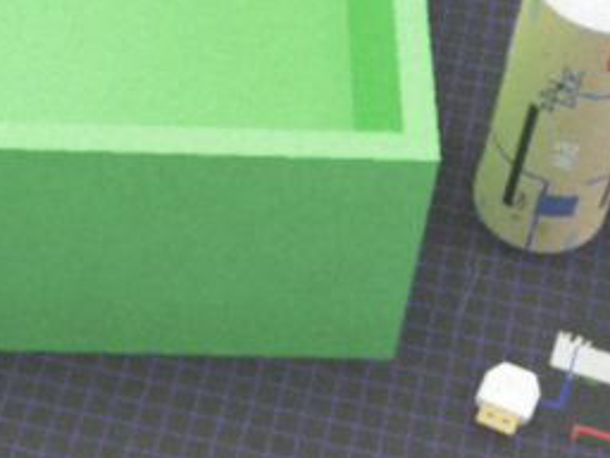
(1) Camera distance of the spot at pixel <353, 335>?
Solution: The depth of the spot at pixel <353, 335> is 0.644 m.
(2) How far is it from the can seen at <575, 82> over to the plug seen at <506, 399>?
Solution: A string stretched from the can seen at <575, 82> to the plug seen at <506, 399> would measure 0.120 m.
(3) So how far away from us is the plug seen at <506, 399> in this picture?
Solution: The plug seen at <506, 399> has a depth from the camera of 0.642 m.
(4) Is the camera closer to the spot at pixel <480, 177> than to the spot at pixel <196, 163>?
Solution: nope
